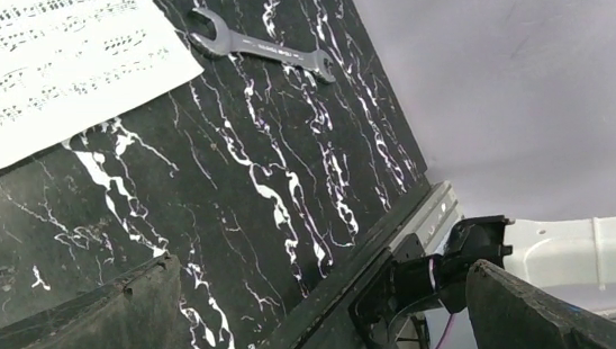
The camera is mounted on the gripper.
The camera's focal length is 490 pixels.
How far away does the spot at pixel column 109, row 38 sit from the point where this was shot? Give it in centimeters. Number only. 37.2
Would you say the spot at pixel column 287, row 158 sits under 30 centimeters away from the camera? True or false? false
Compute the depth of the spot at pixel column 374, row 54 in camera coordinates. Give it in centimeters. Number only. 75.9
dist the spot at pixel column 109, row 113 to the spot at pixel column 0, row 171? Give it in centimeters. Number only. 8.3
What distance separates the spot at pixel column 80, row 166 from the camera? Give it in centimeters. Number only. 32.7
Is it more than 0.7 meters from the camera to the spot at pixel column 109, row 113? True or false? false
